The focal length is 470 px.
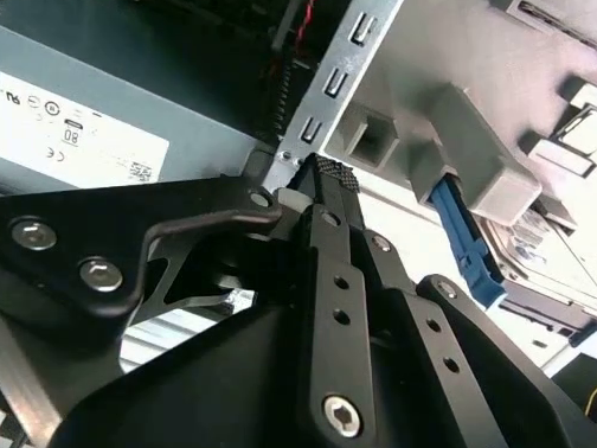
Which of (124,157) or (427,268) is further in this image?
(427,268)

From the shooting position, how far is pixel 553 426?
0.084 metres

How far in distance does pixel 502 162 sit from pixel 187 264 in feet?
0.604

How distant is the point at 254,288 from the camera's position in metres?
0.113

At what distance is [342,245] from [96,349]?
0.060 metres

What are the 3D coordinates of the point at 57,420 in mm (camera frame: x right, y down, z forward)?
(-32, 26, 61)

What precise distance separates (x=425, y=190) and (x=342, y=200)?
23.0 centimetres

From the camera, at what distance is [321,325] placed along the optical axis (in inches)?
3.13

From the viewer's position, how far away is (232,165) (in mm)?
217

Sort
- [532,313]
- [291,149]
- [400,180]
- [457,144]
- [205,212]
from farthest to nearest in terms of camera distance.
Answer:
[400,180] > [457,144] > [532,313] > [291,149] > [205,212]

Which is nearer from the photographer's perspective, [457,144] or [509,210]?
[509,210]

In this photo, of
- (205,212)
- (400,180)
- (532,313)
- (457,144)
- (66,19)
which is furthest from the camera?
(400,180)

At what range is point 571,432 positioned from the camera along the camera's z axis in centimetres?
8.3

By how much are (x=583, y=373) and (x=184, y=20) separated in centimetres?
191.6

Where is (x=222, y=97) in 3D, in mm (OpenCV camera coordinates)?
(-37, -62, 229)

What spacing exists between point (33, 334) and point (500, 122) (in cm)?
36.1

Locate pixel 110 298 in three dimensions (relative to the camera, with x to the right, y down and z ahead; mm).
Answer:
(-27, 11, 68)

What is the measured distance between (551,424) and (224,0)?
0.980 ft

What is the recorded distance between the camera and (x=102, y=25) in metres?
0.232

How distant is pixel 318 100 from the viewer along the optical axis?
0.185 meters

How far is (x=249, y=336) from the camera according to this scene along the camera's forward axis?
8.0 centimetres

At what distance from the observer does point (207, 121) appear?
20.6cm

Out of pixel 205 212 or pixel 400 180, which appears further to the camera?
pixel 400 180
